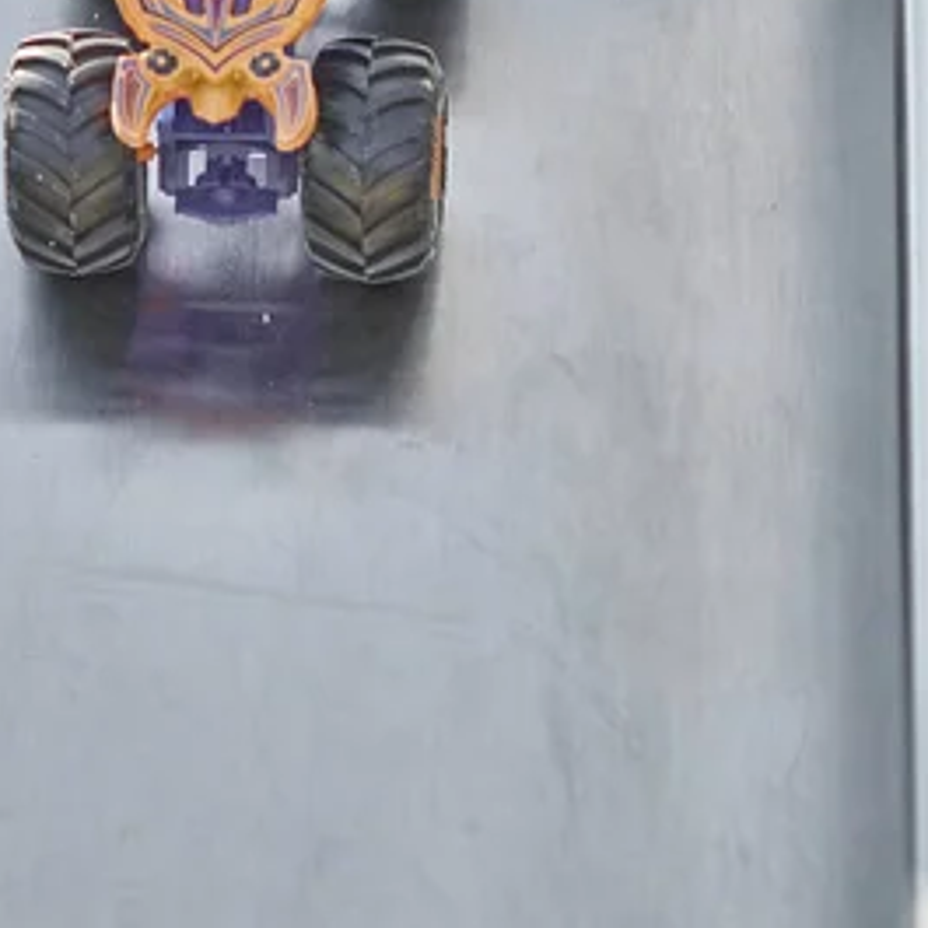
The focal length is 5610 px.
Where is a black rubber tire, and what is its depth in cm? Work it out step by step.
Location: (376, 162)
Endpoints: (369, 285), (383, 40)
Span in the image = √((383 − 369)² + (285 − 40)²) = 245 px
Physical span ≈ 7.3 cm
Distance = focal length × physical span ÷ span in the image = 5610 × 7.3 ÷ 245 = 167.2 cm
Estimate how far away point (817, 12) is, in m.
1.735
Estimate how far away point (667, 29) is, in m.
1.746
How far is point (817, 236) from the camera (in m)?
1.680
